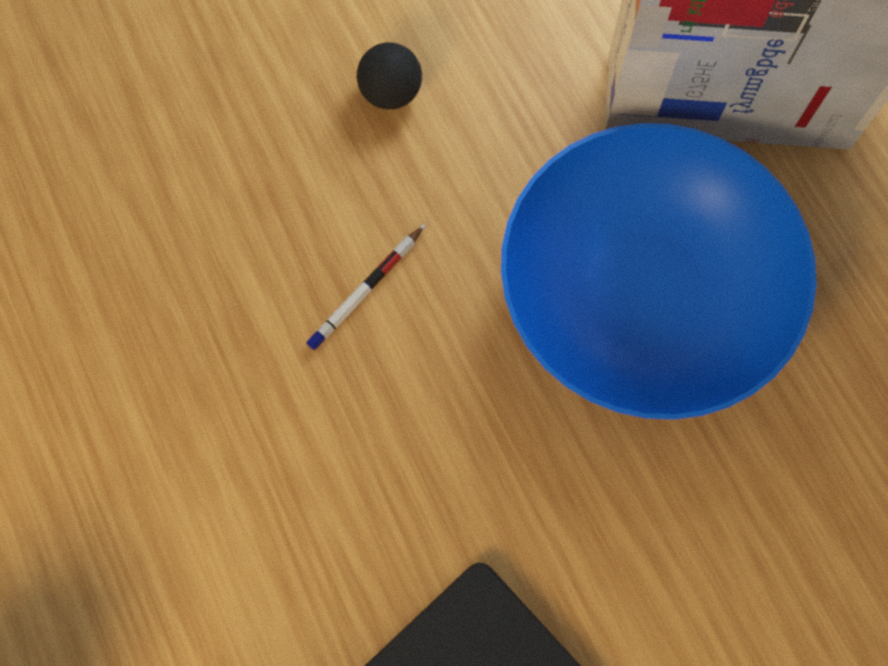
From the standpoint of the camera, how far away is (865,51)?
1.955 ft

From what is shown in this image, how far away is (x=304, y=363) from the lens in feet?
2.205

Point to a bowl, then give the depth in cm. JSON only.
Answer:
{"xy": [659, 271], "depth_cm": 68.1}

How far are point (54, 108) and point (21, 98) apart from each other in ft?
0.078

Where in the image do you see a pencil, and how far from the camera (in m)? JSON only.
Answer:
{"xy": [363, 289], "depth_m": 0.677}

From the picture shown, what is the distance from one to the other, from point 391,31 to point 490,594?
37.8 cm

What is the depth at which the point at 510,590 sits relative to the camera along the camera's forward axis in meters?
0.621

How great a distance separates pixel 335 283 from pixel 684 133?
23.5 centimetres

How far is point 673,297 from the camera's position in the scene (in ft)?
2.218

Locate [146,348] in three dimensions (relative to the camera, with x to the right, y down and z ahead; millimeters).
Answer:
(-185, 10, 676)

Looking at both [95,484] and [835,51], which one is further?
[95,484]

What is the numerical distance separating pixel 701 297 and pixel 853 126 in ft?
0.468

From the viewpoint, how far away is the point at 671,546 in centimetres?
63.7

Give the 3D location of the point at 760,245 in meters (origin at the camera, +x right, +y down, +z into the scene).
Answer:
(0.195, -0.054, 0.666)

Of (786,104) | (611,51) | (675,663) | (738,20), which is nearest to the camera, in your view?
(738,20)

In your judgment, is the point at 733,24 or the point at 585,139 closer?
the point at 733,24

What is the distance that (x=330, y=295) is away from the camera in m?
0.684

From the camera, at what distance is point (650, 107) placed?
2.219 ft

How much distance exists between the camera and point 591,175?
2.221ft
